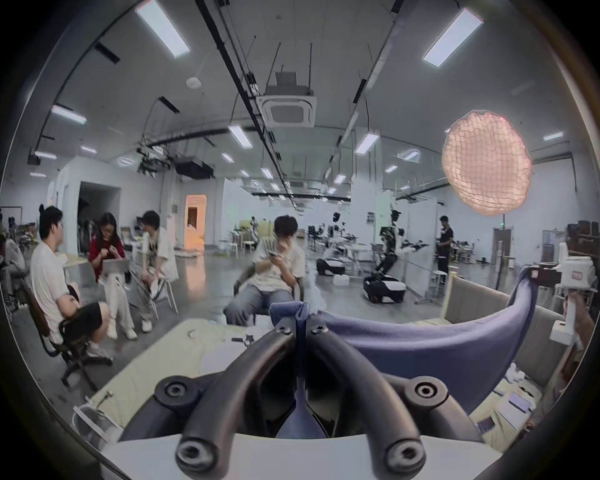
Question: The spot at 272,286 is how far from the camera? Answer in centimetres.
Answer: 149.1 cm

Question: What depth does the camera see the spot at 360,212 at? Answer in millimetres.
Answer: 6039 mm

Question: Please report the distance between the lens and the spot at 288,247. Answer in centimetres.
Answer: 171.1 cm

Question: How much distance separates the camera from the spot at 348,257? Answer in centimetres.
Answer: 448.8 cm

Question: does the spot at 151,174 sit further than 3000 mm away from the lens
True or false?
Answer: true

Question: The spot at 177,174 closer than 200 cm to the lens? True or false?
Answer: false

